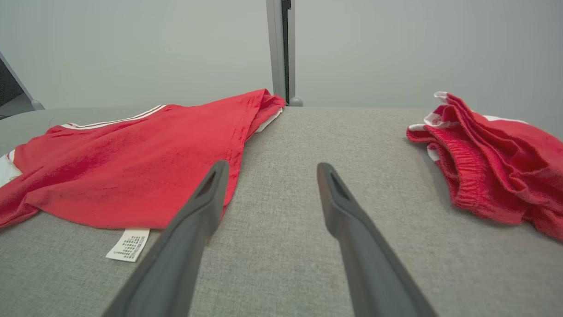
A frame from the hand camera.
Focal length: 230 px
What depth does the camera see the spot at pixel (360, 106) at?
approximately 0.635 meters
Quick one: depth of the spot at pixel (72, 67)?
approximately 0.700 meters
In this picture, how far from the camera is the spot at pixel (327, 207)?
approximately 0.088 meters
